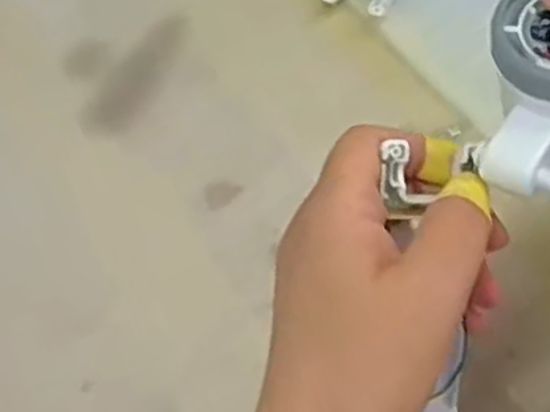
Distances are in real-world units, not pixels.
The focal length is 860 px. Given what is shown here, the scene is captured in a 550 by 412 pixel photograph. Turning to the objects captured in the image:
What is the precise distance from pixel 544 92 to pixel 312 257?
0.094 m

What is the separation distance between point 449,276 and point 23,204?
0.284 metres

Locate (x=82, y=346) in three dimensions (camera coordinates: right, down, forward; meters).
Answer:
(-0.090, 0.065, 0.449)

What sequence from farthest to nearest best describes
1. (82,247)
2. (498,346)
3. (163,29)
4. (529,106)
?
(163,29), (82,247), (498,346), (529,106)

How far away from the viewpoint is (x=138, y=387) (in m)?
0.439

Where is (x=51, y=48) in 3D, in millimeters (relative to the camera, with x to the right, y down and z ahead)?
(-127, -92, 517)

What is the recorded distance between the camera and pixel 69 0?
20.76 inches

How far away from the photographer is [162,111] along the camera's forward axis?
0.494 m

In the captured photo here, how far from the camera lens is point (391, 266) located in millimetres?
266

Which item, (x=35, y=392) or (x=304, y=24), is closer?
(x=35, y=392)

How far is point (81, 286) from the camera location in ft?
1.505

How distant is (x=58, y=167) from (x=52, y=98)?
4.5cm

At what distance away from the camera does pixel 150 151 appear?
484 mm

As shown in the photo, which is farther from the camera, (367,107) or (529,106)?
(367,107)

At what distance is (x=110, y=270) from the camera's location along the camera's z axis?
0.459 meters

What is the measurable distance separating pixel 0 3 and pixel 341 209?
33.3cm

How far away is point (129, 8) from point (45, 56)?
0.054 m

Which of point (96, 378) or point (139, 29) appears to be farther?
point (139, 29)

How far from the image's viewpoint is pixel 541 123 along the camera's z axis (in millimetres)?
282

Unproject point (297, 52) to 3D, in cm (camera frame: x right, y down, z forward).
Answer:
(1.3, -8.9, 49.5)

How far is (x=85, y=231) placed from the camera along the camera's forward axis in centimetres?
47.1

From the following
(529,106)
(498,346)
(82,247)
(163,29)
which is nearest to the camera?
(529,106)

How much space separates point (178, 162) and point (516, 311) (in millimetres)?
196
